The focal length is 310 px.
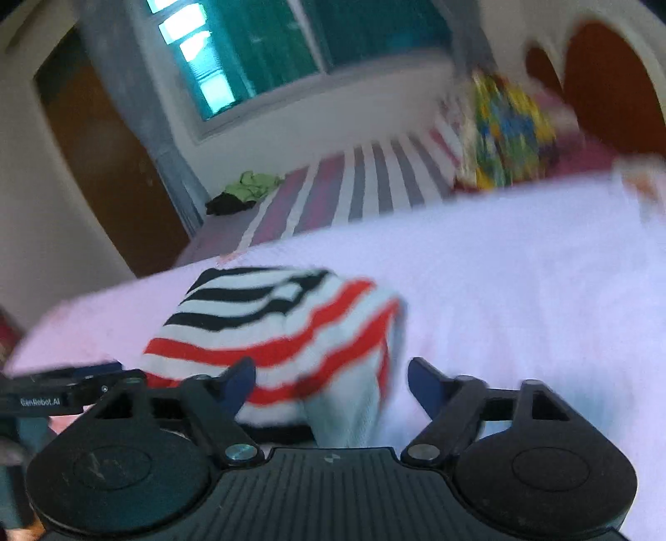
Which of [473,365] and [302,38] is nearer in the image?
[473,365]

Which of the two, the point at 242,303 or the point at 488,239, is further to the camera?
the point at 488,239

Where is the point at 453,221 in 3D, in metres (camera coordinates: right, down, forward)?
(0.135, -0.074, 0.325)

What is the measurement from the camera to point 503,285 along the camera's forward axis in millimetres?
234

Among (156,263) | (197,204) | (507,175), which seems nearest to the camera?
(507,175)

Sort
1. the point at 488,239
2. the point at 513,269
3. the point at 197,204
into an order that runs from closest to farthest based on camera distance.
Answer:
1. the point at 513,269
2. the point at 488,239
3. the point at 197,204

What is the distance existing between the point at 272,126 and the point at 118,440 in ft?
5.926

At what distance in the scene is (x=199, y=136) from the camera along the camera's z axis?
1.611 m

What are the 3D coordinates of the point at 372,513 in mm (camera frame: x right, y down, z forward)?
(7, 38, 42)

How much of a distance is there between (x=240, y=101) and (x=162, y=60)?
617mm

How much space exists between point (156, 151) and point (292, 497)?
1.962 metres

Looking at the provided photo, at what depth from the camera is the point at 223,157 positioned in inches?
65.83

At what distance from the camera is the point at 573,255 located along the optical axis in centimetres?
22.3

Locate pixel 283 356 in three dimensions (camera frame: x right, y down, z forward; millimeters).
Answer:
(-32, 44, 195)

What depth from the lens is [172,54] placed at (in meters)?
1.285

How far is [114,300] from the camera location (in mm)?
494

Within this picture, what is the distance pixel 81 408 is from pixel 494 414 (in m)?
0.226

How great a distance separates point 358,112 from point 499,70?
79.2 centimetres

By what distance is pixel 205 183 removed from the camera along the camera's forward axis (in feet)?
5.818

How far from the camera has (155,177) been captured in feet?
5.693

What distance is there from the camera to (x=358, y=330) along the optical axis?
0.660 ft

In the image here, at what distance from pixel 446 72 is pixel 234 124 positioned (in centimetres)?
121.9

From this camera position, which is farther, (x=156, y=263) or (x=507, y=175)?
(x=156, y=263)
